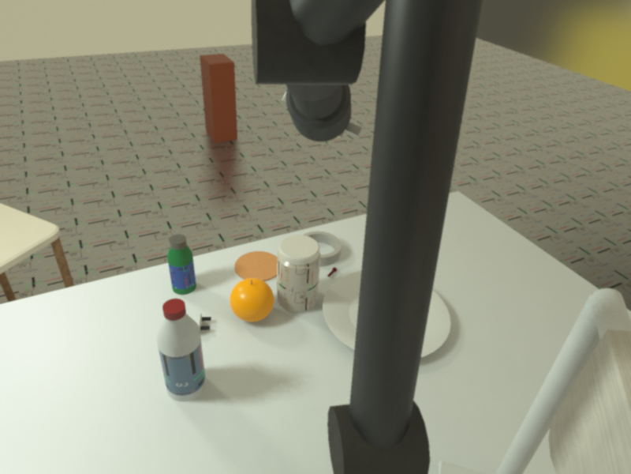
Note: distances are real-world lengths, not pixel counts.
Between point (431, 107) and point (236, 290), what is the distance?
60.3 cm

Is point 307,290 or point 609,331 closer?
point 609,331

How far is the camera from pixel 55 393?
717 mm

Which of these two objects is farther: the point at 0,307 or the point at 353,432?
the point at 0,307

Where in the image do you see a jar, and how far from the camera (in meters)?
(297, 272), 0.825 meters

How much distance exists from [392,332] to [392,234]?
0.085 metres

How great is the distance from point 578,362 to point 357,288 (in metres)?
0.506

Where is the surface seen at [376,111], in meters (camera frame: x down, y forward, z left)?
(-0.084, 0.319, -0.041)

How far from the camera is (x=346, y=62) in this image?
14.56 inches

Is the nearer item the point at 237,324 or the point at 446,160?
the point at 446,160

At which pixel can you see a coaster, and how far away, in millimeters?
(256, 265), 983 millimeters

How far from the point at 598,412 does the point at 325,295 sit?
1.891 feet

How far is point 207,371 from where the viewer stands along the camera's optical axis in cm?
76.5

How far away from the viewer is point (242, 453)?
0.658 metres

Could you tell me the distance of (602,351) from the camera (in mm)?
379

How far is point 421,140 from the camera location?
0.302 m

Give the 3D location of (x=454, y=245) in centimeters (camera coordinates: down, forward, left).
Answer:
(1.9, 109.0, -31.9)

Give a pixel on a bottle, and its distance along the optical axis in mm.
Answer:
(181, 265), 866 mm

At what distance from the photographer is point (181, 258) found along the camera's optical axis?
0.860m

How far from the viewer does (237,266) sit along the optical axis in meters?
0.978
